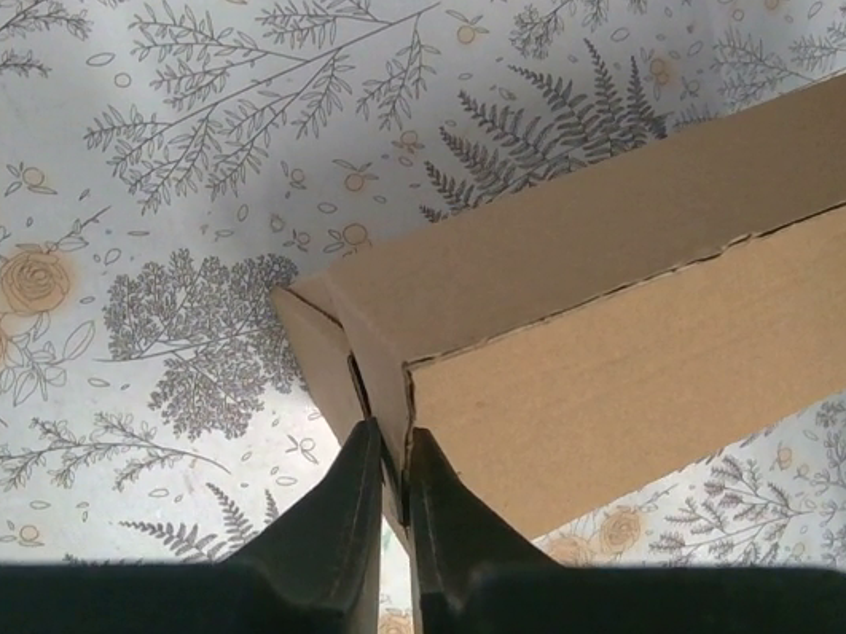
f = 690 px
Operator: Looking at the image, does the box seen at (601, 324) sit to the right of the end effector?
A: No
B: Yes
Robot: B
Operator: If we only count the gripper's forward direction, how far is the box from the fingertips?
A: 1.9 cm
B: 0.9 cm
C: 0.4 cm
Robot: A
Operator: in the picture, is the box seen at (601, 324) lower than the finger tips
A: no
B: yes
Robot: A
